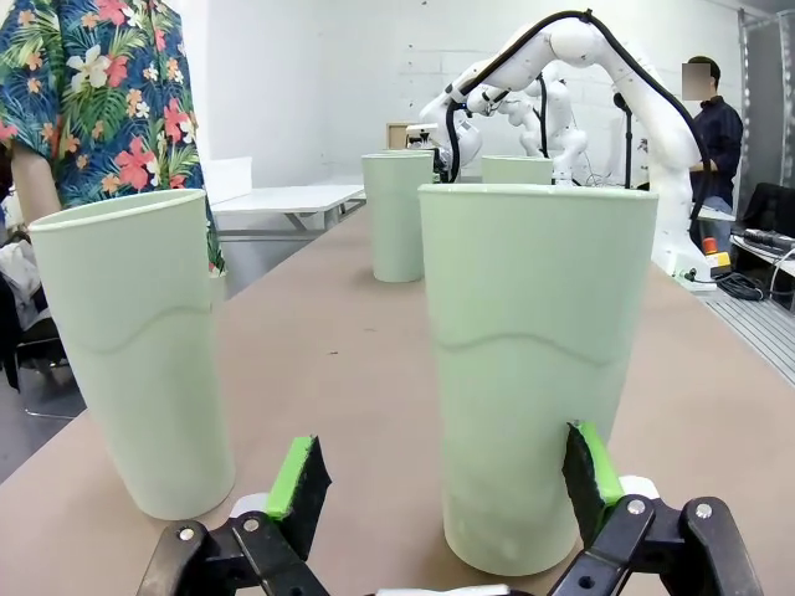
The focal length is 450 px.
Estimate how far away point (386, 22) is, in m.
3.241
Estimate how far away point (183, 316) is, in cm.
18.1
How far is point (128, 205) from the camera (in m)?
0.209
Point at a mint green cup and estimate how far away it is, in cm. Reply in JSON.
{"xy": [395, 174], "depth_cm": 51.6}
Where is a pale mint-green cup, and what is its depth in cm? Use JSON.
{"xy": [537, 270], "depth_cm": 10.9}
